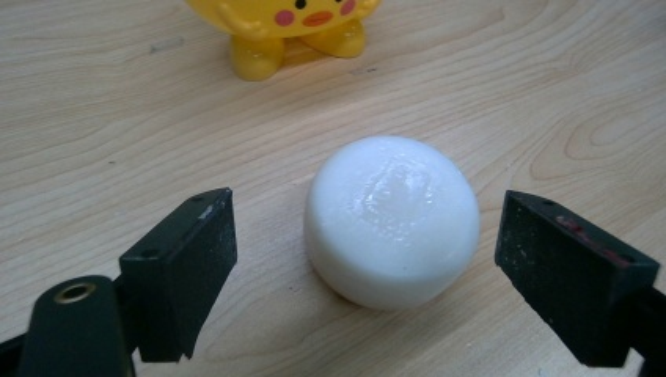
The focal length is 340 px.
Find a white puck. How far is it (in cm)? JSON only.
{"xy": [393, 220], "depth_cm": 11.6}
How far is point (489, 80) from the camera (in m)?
0.22
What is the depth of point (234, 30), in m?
0.17
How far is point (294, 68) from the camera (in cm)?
21.2
